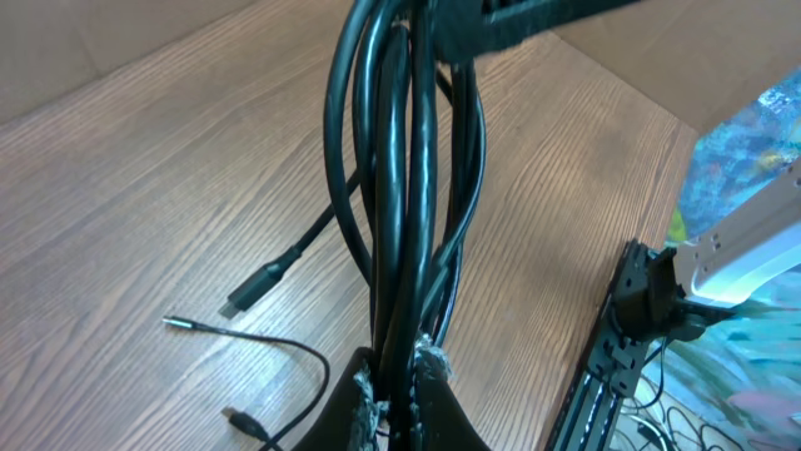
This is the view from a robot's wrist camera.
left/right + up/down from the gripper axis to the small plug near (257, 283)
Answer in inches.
6.4 to the left; 7.4 down

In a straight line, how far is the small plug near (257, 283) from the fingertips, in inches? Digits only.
15.7

